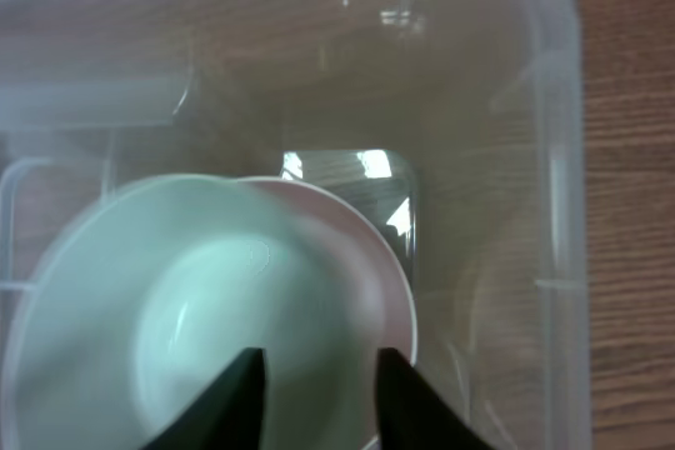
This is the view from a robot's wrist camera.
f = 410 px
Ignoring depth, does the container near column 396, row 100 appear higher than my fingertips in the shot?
Yes.
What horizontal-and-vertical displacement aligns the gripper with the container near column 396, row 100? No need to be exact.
The sideways and vertical offset from the gripper's axis to the container near column 396, row 100 is 43 mm right and 41 mm up.
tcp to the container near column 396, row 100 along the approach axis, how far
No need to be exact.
Ignoring sideways offset, the container near column 396, row 100 is ahead of the fingertips along the gripper's pointing direction by 152 mm.
